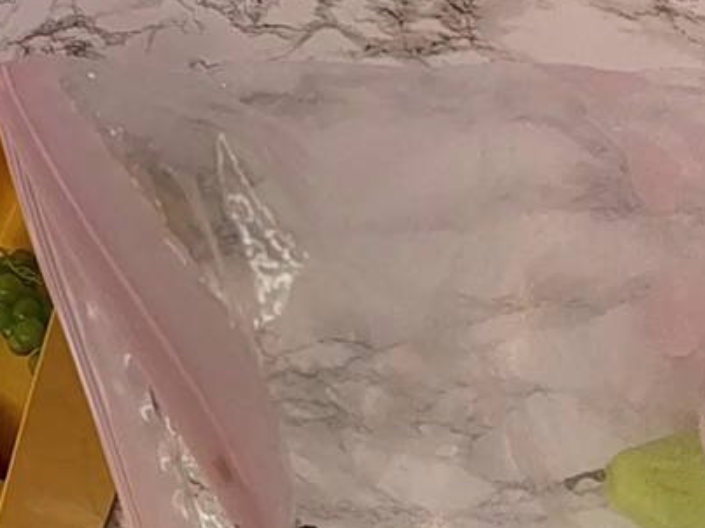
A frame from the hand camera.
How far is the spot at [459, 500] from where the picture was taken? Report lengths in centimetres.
28.7

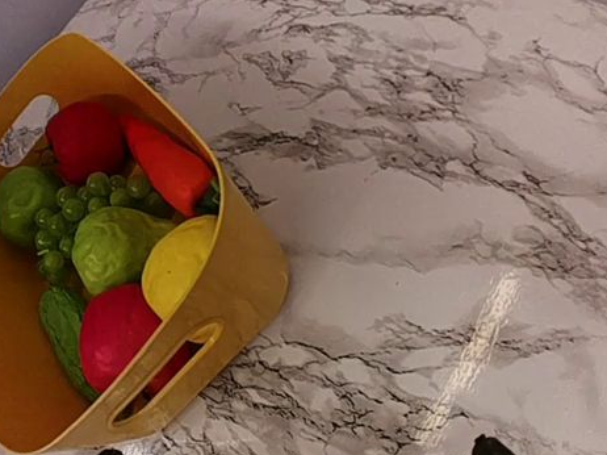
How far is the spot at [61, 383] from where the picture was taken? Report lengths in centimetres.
28.8

